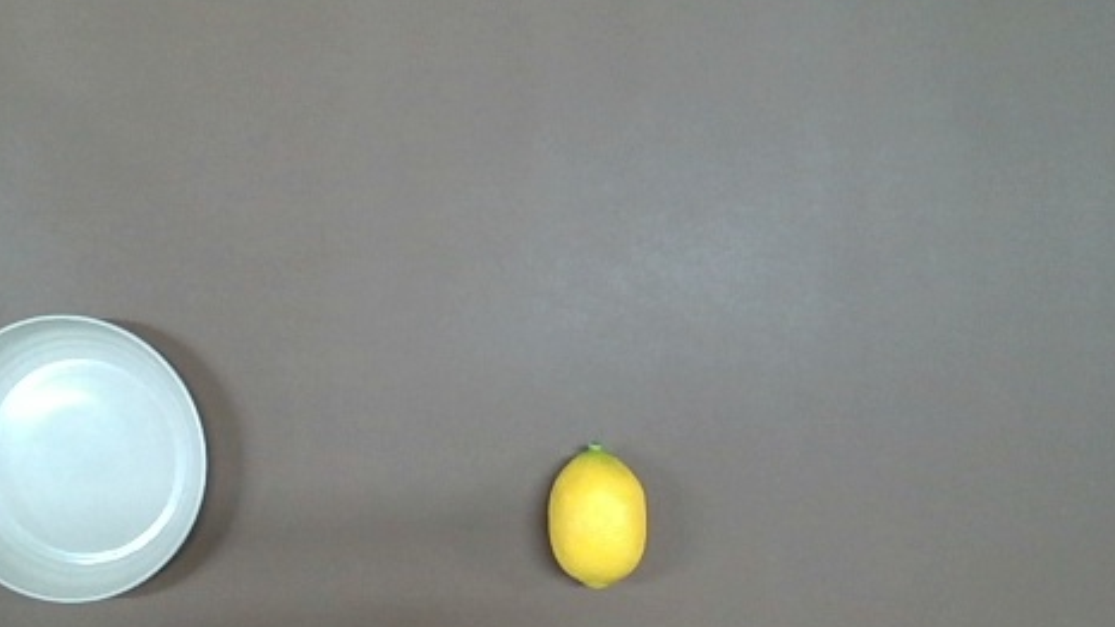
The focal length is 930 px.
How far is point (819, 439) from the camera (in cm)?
62.1
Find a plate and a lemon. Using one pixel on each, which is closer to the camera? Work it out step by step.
Plate: pixel (68, 458), depth: about 64.4 cm
Lemon: pixel (599, 525), depth: about 57.5 cm
Comparison: 57.5 < 64.4
Closer: lemon
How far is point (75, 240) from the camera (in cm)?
64.1
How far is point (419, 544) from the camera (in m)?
0.64
